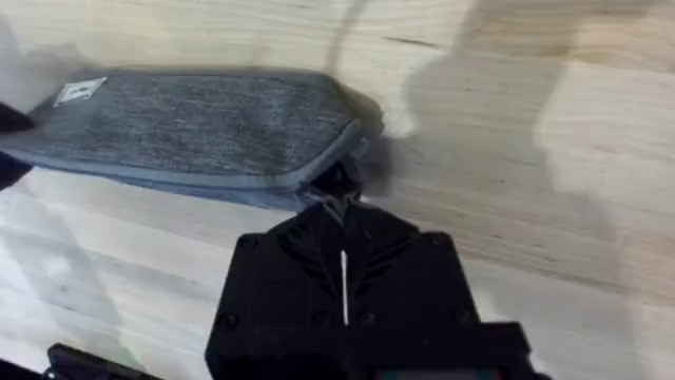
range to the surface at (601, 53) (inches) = 8.1
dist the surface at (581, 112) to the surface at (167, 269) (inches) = 13.8
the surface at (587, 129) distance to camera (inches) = 8.7
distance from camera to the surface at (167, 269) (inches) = 14.1
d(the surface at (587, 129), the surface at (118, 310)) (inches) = 17.5
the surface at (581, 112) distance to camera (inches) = 8.6
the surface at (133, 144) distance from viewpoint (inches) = 8.4
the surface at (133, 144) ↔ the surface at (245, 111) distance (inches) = 2.5
